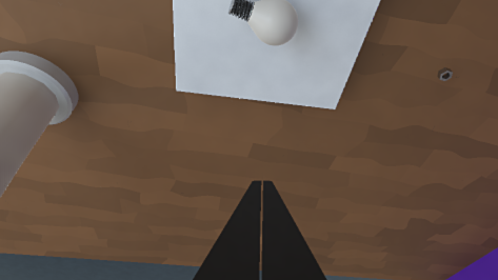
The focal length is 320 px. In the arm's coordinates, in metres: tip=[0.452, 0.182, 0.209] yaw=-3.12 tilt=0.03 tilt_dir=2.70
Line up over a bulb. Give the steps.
Bulb: pixel (267, 18)
Spot straight below the gripper: (260, 23)
Offset right in the image ≈ 0.005 m
Offset up in the image ≈ 0.005 m
Image right, in the arm's axes = (cos(yaw), sin(yaw)) = (cos(-3.12), sin(-3.12)) = (-1.000, -0.022)
Image up, in the arm's axes = (-sin(yaw), cos(yaw)) = (0.022, -1.000)
Move = offset right * image right + offset up * image up = 0.005 * (-1.000, -0.022) + 0.005 * (0.022, -1.000) = (-0.005, -0.005) m
Target = tip + move = (0.452, 0.182) + (-0.005, -0.005) = (0.447, 0.177) m
Distance to move = sqrt((-0.005)^2 + (-0.005)^2) = 0.007 m
Lined up already (within 0.02 m)? 0.007 < 0.02, so yes
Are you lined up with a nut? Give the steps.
Nut: pixel (442, 73)
Spot straight below the gripper: (260, 23)
Offset right in the image ≈ 0.203 m
Offset up in the image ≈ -0.080 m
Image right, in the arm's axes = (cos(yaw), sin(yaw)) = (cos(-3.12), sin(-3.12)) = (-1.000, -0.022)
Image up, in the arm's axes = (-sin(yaw), cos(yaw)) = (0.022, -1.000)
Move = offset right * image right + offset up * image up = 0.203 * (-1.000, -0.022) + (-0.080) * (0.022, -1.000) = (-0.205, 0.076) m
Target = tip + move = (0.452, 0.182) + (-0.205, 0.076) = (0.247, 0.258) m
Distance to move = sqrt((-0.205)^2 + 0.076^2) = 0.219 m
Lined up (within 0.02 m)? 0.219 >= 0.02, so no
